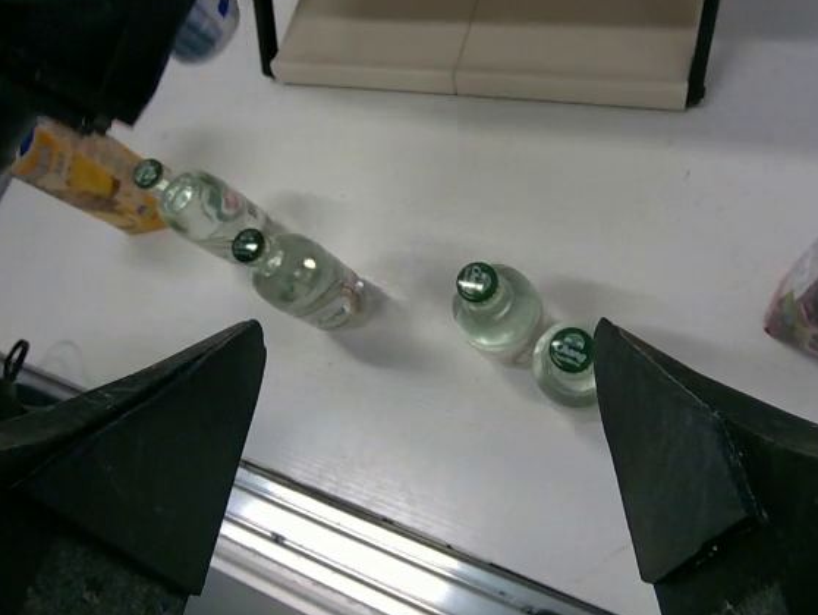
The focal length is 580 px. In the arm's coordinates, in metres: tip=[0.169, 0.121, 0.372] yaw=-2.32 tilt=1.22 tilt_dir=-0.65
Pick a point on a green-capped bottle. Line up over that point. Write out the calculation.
Green-capped bottle: pixel (497, 304)
Spot straight below the gripper: (562, 426)
Error right in the image ≈ -0.024 m
Error up in the image ≈ 0.068 m
Image right, in the arm's axes = (cos(yaw), sin(yaw)) = (cos(-2.32), sin(-2.32)) = (-0.681, -0.732)
Image up, in the arm's axes = (-sin(yaw), cos(yaw)) = (0.732, -0.681)
Move = error right * image right + error up * image up = -0.024 * (-0.681, -0.732) + 0.068 * (0.732, -0.681) = (0.066, -0.029) m
Target = tip + move = (0.169, 0.121) + (0.066, -0.029) = (0.235, 0.092) m
Distance to move = sqrt(0.066^2 + (-0.029)^2) = 0.072 m
Lined up before the move (within 0.02 m)? 0.072 >= 0.02, so no
